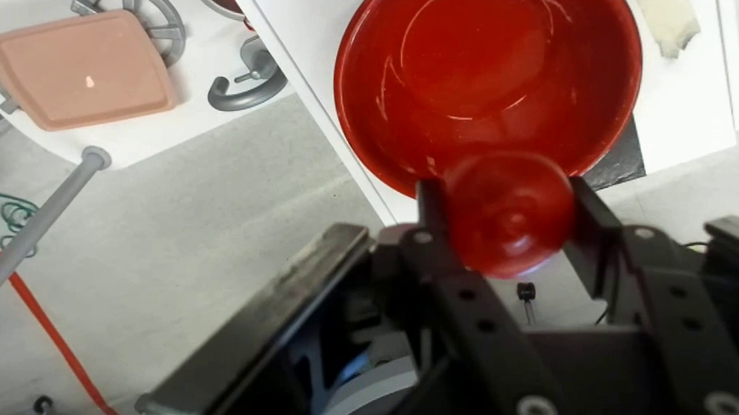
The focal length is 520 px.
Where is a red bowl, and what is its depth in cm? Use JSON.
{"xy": [488, 66], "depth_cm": 31.9}
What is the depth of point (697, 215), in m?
1.459
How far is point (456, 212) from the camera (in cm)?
14.8
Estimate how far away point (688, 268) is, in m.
0.110
